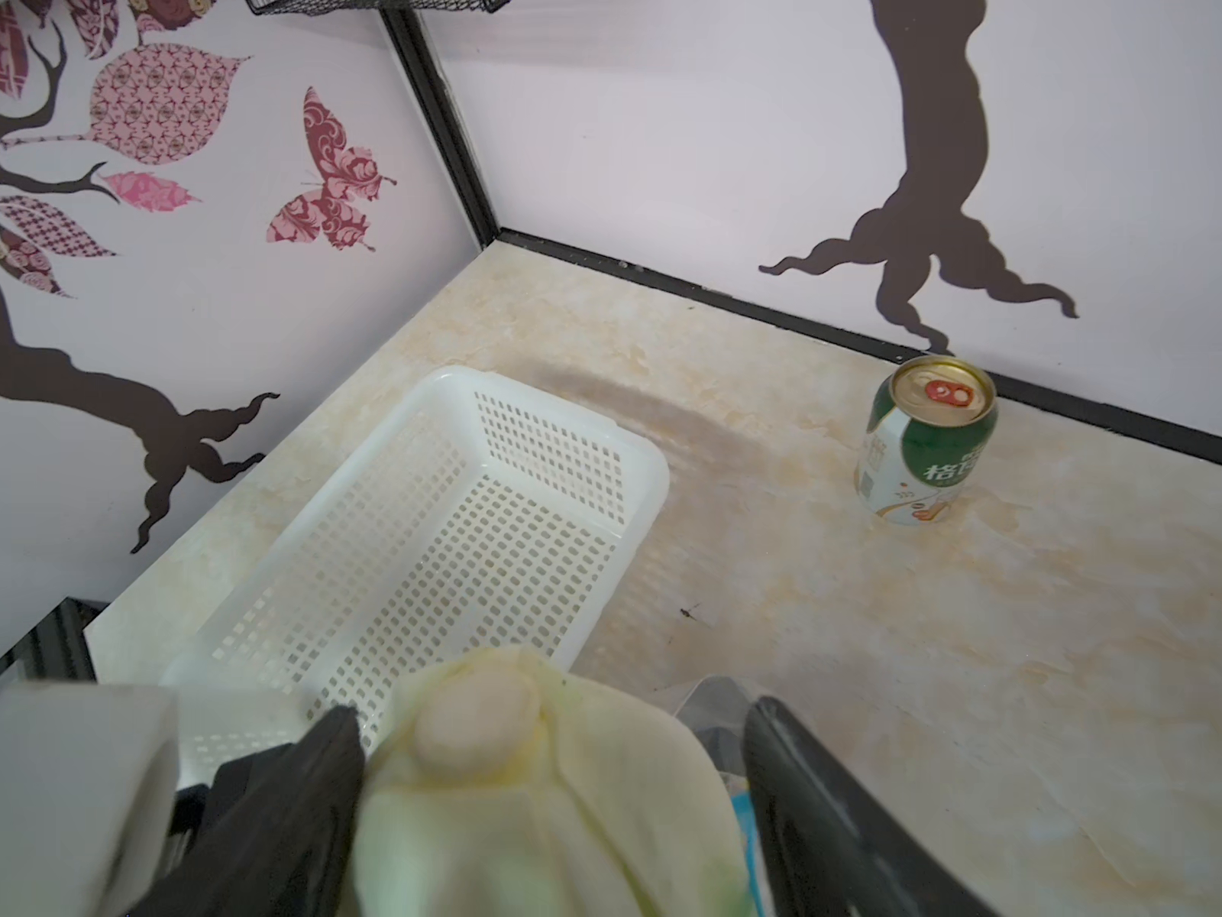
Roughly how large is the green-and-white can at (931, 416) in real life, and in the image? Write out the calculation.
Real span: about 11.4 cm
Endpoints: (882, 516), (960, 360)
Apparent span = sqrt((960 - 882)^2 + (516 - 360)^2) = 174 px
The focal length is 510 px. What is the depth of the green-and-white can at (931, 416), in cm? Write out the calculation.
Depth = focal length * real span / apparent span = 510 * 11.4 / 174 = 33.4 cm
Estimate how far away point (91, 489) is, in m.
0.605
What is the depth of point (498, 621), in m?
0.437
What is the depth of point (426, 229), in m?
0.777
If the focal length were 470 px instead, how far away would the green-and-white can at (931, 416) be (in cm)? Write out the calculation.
Depth = focal length * real span / apparent span = 470 * 11.4 / 174 = 30.8 cm
